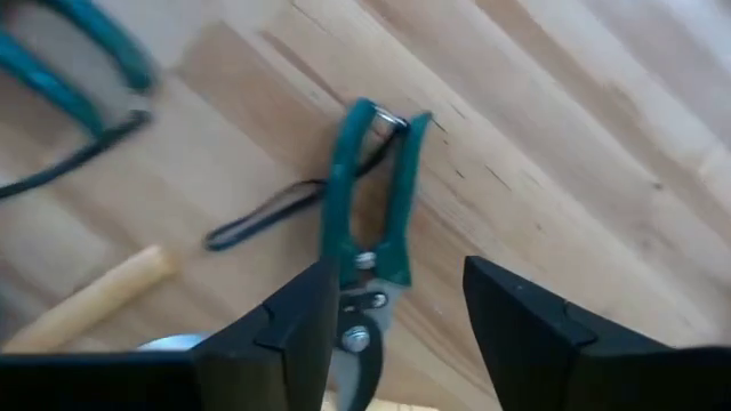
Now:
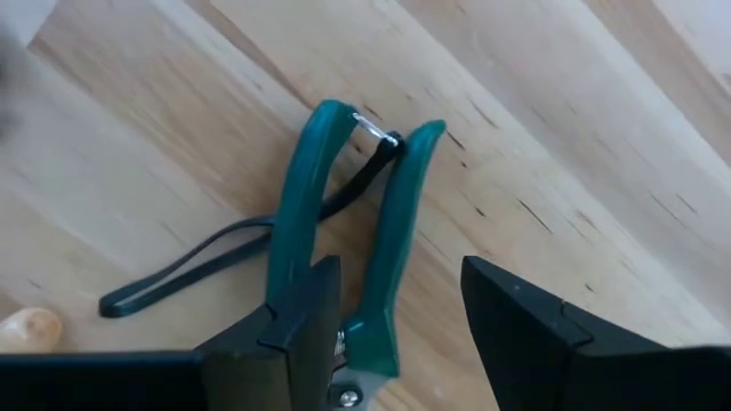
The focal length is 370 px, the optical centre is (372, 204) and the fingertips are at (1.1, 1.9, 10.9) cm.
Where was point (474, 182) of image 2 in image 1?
[454, 154]
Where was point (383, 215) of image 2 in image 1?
[395, 177]
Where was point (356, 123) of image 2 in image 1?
[375, 115]
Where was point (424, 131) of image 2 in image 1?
[419, 118]
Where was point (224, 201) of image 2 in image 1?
[288, 168]
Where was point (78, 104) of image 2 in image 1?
[196, 106]
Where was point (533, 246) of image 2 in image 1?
[498, 197]
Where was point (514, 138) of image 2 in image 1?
[478, 125]
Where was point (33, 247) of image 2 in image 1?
[159, 201]
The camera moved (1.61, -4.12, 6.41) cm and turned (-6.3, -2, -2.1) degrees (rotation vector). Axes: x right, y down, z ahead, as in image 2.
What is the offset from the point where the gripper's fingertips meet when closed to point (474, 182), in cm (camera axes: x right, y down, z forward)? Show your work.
Match in image 1: (454, 154)
Lens distortion: small
Corrected for the turn = (454, 154) rotated by (6.3, 2, 2.1) degrees = (472, 115)
Shift in y = 115 - 182 = -67 px
Pixels from centre = 115 - 204 = -89 px
Depth = (focal length * move down - pixels from centre * move ahead) / shift = (370 * (-4.12) - (-89) * 6.41) / (-67) = (-1524.4 - (-570.49)) / (-67) = -953.91 / (-67) = 14.2 cm
Right of the camera = (x - centre x) * depth / focal length = (474 - 372) * 14.2 / 370 = 3.9 cm
Down from the camera = (y - centre y) * depth / focal length = (182 - 204) * 14.2 / 370 = -0.8 cm
Offset = (right, down, depth) - fingertips = (3.9, -0.8, 14.2) - (1.1, 1.9, 10.9) = (2.8, -2.7, 3.3) cm
Between the fingers? no
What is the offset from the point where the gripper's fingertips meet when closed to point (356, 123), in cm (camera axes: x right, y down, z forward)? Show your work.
Match in image 1: (375, 115)
Lens distortion: small
Corrected for the turn = (375, 115) rotated by (6.3, 2, 2.1) degrees = (392, 71)
Shift in y = 71 - 123 = -52 px
Pixels from centre = 71 - 204 = -133 px
Depth = (focal length * move down - pixels from centre * move ahead) / shift = (370 * (-4.12) - (-133) * 6.41) / (-52) = (-1524.4 - (-852.53)) / (-52) = -671.87 / (-52) = 12.9 cm
Right of the camera = (x - centre x) * depth / focal length = (356 - 372) * 12.9 / 370 = -0.6 cm
Down from the camera = (y - centre y) * depth / focal length = (123 - 204) * 12.9 / 370 = -2.8 cm
Offset = (right, down, depth) - fingertips = (-0.6, -2.8, 12.9) - (1.1, 1.9, 10.9) = (-1.7, -4.7, 2.0) cm
Between the fingers? no
